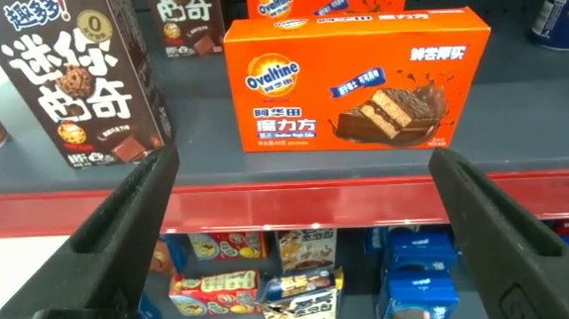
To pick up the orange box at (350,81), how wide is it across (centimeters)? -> 10.0 cm
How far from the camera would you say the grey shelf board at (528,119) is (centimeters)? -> 29.7 cm
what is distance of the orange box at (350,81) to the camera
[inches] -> 9.0 in
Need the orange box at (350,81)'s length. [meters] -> 0.167 m
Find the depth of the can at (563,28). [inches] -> 14.6 in
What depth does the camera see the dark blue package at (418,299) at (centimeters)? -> 46.5 cm
